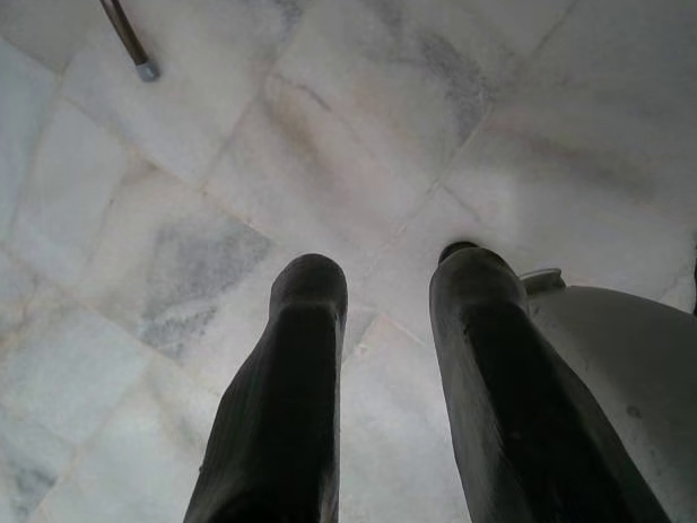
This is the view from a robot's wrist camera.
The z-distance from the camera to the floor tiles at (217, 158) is 65.2 cm.
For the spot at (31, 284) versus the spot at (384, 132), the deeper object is the spot at (31, 284).
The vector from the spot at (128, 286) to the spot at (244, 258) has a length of 19.1 cm.
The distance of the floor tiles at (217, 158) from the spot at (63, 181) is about 24.9 cm.
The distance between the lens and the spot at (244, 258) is 65.8 cm.
